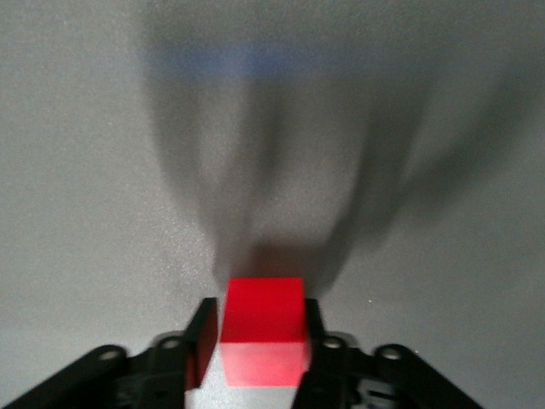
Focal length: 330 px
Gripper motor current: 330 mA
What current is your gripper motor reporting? My gripper motor is reporting a current of 330 mA.
Which is farther from the spot the photo was taken from, the red cube @ [262, 336] or the spot at pixel [61, 379]? The red cube @ [262, 336]
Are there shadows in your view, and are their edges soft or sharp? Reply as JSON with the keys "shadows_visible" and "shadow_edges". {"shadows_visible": true, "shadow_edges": "soft"}
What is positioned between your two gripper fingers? A red cube is between the two black gripper fingers.
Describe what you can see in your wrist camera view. Two black gripper fingers reach in from the bottom of the view, with a red cube between them. Behind them is a plain grey surface with several soft, overlapping shadows and a faint blue band near the top.
